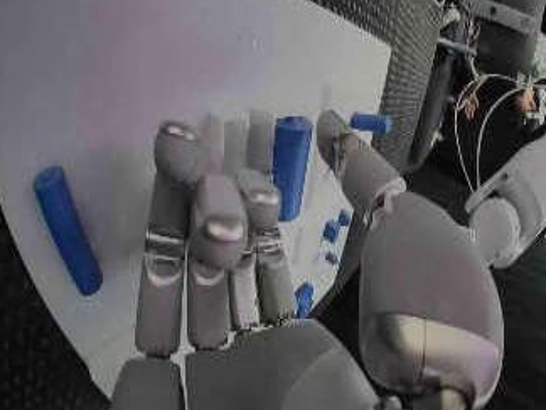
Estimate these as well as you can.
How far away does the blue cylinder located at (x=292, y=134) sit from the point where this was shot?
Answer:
5.6 in
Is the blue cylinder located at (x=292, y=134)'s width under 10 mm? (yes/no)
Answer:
No
